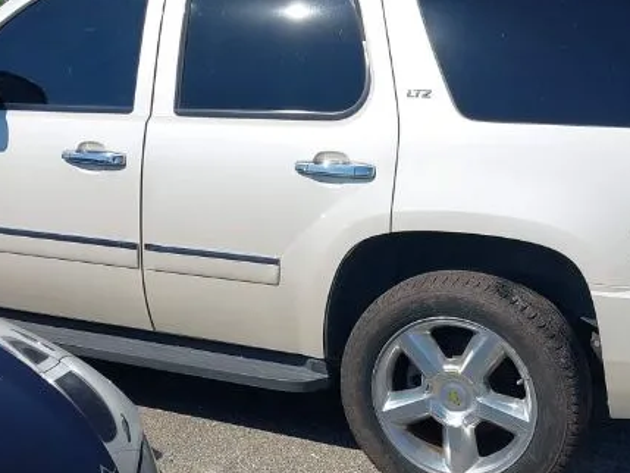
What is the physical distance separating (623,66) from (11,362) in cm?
223

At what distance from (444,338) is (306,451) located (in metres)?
0.82

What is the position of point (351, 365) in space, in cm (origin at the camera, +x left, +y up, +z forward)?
(-13, -47, 371)

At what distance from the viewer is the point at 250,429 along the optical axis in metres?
4.33

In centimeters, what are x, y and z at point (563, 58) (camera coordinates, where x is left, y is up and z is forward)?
(-85, 61, 349)

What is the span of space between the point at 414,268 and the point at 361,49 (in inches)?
33.3

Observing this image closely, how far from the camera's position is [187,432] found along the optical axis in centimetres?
425

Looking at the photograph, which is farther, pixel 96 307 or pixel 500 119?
pixel 96 307

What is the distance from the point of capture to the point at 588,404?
3499mm

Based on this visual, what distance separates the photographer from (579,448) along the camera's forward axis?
3510mm

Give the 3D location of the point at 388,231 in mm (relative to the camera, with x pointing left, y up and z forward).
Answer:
(-259, 18, 3577)

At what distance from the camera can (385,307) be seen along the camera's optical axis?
3.64m

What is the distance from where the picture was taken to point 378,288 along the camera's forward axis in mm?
3948

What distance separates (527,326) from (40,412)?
1.86m

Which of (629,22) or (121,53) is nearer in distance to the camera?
(629,22)

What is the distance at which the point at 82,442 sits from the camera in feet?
6.75

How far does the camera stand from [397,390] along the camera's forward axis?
376 cm

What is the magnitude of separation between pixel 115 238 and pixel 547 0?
1867 millimetres

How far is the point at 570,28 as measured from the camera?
351 centimetres

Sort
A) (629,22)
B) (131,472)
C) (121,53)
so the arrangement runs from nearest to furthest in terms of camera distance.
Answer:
(131,472) → (629,22) → (121,53)

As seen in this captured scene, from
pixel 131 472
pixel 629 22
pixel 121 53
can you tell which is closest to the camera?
pixel 131 472

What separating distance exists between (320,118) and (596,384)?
152 centimetres

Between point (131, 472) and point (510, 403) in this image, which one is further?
point (510, 403)
